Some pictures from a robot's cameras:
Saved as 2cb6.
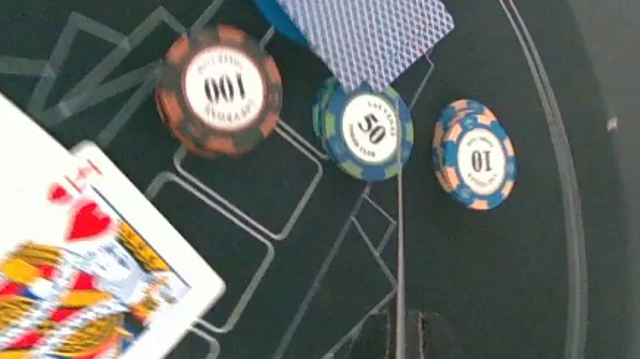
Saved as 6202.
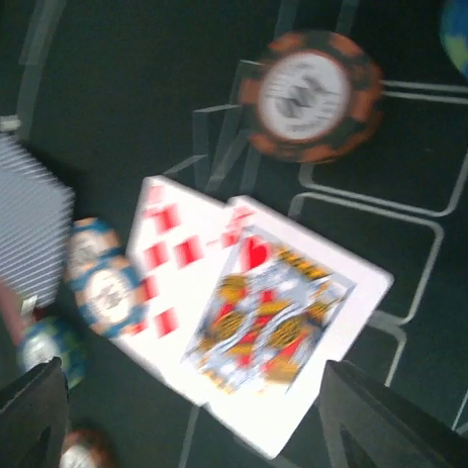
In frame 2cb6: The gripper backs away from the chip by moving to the right.
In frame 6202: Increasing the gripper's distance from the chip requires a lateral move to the left.
